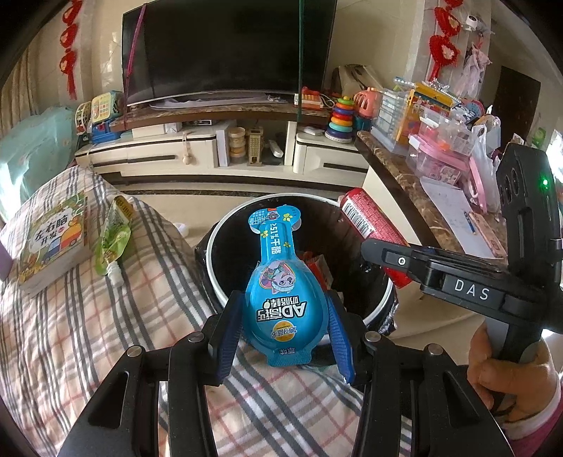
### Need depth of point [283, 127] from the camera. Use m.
1.131 m

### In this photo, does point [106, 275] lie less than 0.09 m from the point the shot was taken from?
no

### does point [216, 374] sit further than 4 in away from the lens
no

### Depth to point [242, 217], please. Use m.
0.259 m

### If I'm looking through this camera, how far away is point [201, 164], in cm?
103.1 cm

